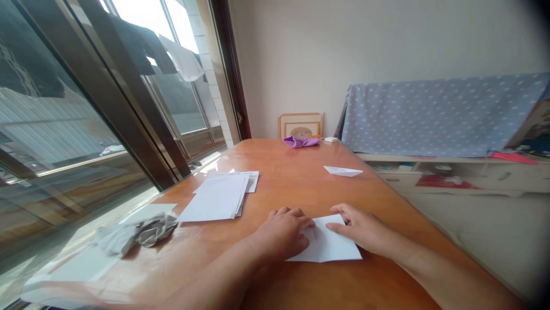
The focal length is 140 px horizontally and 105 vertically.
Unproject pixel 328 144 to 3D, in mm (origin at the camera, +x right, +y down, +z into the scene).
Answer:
(389, -149, 1023)

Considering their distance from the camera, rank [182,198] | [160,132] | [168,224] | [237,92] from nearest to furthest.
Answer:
[168,224]
[182,198]
[160,132]
[237,92]

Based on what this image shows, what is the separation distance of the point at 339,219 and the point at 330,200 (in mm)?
101

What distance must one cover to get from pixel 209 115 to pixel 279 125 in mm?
2303

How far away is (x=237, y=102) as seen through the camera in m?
1.260

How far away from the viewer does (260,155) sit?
2.767ft

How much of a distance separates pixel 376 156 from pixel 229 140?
1.546 metres

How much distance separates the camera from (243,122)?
4.506 ft

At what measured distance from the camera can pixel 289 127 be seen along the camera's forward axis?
1.531 metres

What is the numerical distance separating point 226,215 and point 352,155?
725 millimetres

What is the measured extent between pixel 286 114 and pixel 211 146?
2.632m

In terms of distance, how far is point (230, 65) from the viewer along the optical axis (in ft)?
3.627

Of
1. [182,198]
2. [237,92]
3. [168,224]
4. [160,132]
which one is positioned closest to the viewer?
[168,224]

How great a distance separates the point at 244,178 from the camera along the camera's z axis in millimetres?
531

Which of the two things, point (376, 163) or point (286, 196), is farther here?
point (376, 163)

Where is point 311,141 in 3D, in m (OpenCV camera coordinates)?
(0.242, -0.162, 0.949)

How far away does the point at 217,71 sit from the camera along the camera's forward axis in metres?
1.108

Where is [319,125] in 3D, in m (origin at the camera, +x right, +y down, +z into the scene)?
(0.478, -0.491, 1.502)

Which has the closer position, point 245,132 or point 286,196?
point 286,196

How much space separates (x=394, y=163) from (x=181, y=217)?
1.790 meters

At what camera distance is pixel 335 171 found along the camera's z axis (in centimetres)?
55.7

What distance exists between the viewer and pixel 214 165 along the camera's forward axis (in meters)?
2.837
